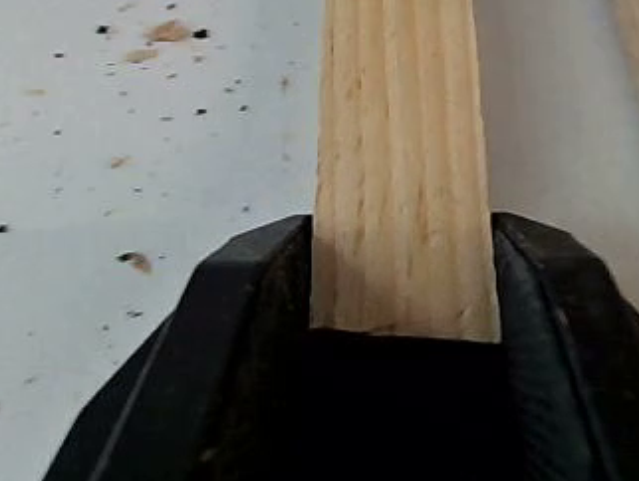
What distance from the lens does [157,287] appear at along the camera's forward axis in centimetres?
10.0

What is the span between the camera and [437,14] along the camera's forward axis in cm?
10.1

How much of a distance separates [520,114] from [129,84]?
0.233ft

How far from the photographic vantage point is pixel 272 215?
101 millimetres

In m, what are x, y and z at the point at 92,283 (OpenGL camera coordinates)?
(-0.035, -0.006, -0.099)

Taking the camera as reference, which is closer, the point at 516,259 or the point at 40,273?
the point at 516,259

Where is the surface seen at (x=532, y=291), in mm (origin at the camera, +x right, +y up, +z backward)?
(26, -6, -71)

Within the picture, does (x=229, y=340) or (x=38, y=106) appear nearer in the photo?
(x=229, y=340)

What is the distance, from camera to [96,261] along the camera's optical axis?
100 mm

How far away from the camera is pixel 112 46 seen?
11.4 centimetres

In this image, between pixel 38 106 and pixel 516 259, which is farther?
pixel 38 106

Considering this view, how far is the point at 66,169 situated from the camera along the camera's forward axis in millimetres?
106

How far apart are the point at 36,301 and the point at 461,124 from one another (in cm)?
7.1

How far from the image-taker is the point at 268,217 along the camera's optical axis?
10.2 cm

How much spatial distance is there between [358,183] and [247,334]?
0.117 ft

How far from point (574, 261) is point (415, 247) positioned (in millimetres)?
24

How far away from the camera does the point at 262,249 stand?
0.272 ft
